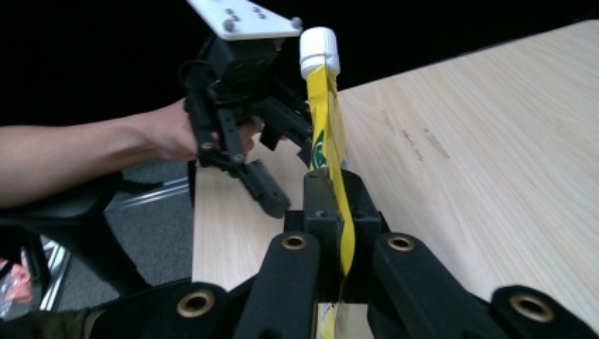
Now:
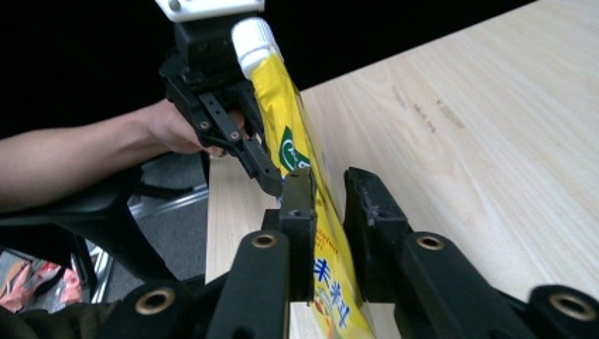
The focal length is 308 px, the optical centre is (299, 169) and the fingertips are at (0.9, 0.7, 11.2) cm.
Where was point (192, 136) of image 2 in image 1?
[194, 148]
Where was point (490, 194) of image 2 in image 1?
[472, 226]
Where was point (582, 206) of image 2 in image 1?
[551, 244]
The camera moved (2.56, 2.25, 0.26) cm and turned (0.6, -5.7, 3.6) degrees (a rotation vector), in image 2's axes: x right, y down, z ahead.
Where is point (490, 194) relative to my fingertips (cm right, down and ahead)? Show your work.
Same point in image 1: (472, 226)
Lens distortion: small
Without the rotation = (472, 226) rotated by (-0.6, 5.7, -3.6) degrees = (519, 220)
Disparity in x = 519 − 490 = 29 px
Pixels from centre = 519 − 299 = 220 px
Depth = (focal length × move right − pixels from centre × move ahead) / disparity = (308 × 2.56 − 220 × 0.26) / 29 = (788.48 − 57.2) / 29 = 731.28 / 29 = 25.2 cm
Right of the camera ≈ 15.8 cm
Down from the camera ≈ 2.1 cm
From the fingertips = (right, down, depth) − fingertips = (15.8, 2.1, 25.2) − (0.9, 0.7, 11.2) = (14.9, 1.4, 14.0) cm
Would the fingertips close on that exact spot? no
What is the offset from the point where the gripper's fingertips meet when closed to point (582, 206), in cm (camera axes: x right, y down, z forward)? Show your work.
Same point in image 1: (551, 244)
Lens distortion: small
Without the rotation = (551, 244) rotated by (-0.6, 5.7, -3.6) degrees = (613, 236)
Disparity in x = 613 − 582 = 31 px
Pixels from centre = 613 − 299 = 314 px
Depth = (focal length × move right − pixels from centre × move ahead) / disparity = (308 × 2.56 − 314 × 0.26) / 31 = (788.48 − 81.64) / 31 = 706.84 / 31 = 22.8 cm
Right of the camera ≈ 21.2 cm
Down from the camera ≈ 2.8 cm
From the fingertips = (right, down, depth) − fingertips = (21.2, 2.8, 22.8) − (0.9, 0.7, 11.2) = (20.3, 2.1, 11.6) cm
Would the fingertips close on that exact spot? no
